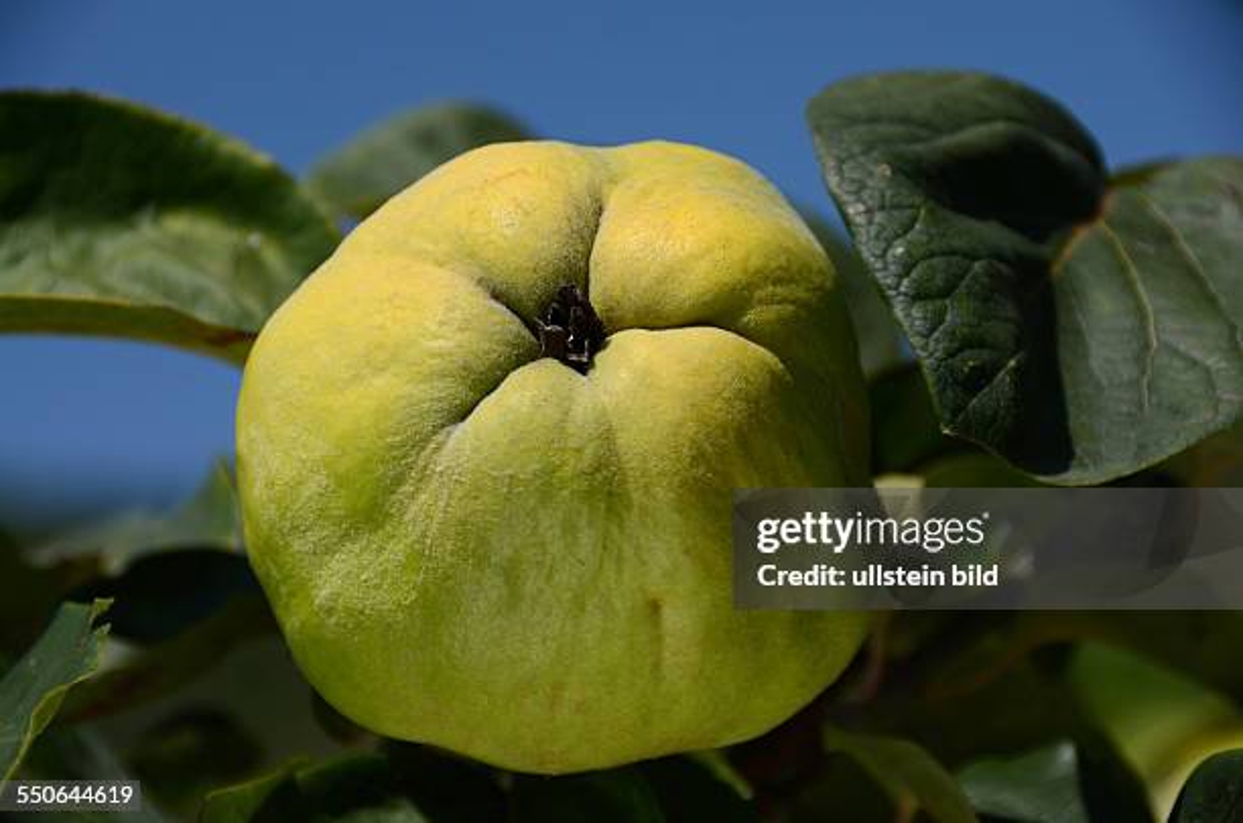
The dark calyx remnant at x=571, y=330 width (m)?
0.008 metres
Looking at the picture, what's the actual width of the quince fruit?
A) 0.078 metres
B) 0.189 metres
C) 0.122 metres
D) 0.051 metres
A) 0.078 metres
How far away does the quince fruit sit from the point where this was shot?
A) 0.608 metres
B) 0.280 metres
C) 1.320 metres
B) 0.280 metres
